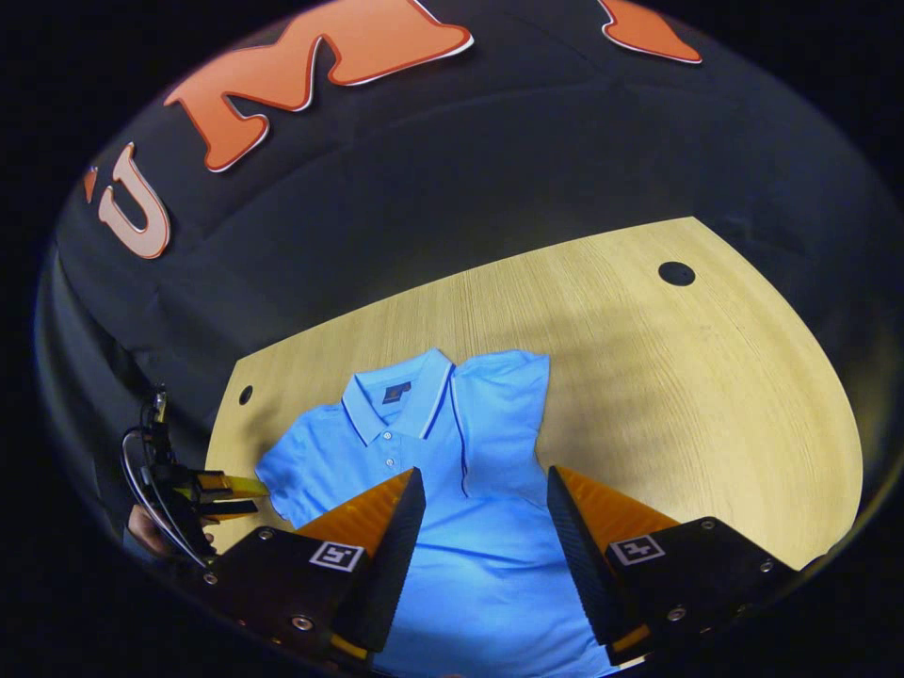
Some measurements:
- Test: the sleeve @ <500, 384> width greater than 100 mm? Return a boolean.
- False
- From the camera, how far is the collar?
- It's 357 mm away.
